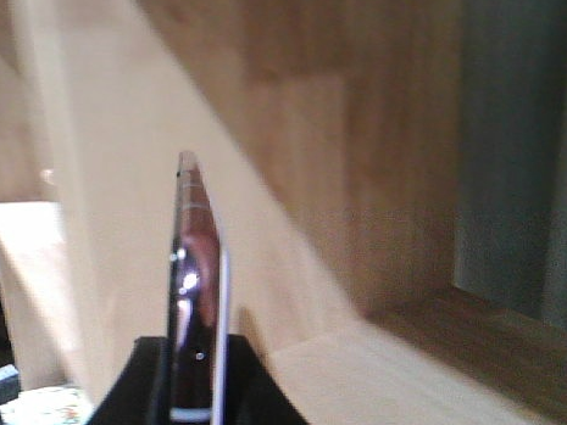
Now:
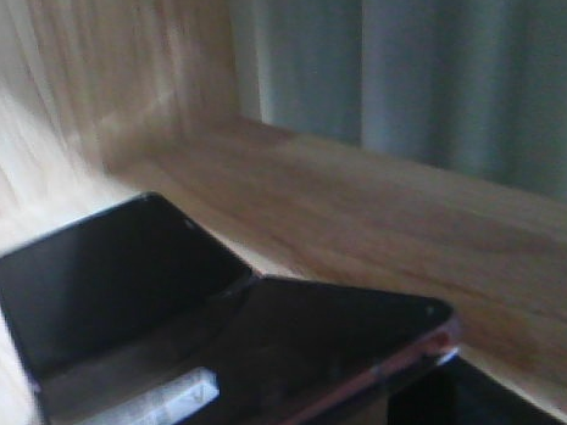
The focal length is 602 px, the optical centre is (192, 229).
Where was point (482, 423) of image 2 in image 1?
on the gripper
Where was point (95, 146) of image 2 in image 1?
[363, 301]
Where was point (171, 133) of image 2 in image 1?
[409, 295]
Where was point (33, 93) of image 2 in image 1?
[337, 267]
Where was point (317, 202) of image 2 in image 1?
[526, 362]
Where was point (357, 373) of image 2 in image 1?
moved
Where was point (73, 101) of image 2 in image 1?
[357, 272]
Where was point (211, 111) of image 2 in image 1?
[436, 282]
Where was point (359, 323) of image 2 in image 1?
moved
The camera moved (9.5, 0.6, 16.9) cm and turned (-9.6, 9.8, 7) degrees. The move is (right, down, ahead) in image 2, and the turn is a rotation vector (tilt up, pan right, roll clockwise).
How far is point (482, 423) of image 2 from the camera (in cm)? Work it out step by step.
In image 1: it moves with the camera, so can't triangulate
Estimated depth ≈ 8.8 cm
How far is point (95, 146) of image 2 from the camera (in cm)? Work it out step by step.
In image 1: (363, 301)
Lens distortion: small
Without the rotation = (363, 301) rotated by (9.6, -9.8, -7) degrees = (257, 185)
Shift in x = 257 - 95 = 162 px
Pixels from centre = 257 - 192 = 65 px
Depth = (focal length · move right - pixels from centre · move ahead) / shift = (602 · 9.5 - 65 · 16.9) / 162 = (5719 - 1098.5) / 162 = 4620.5 / 162 = 28.5 cm
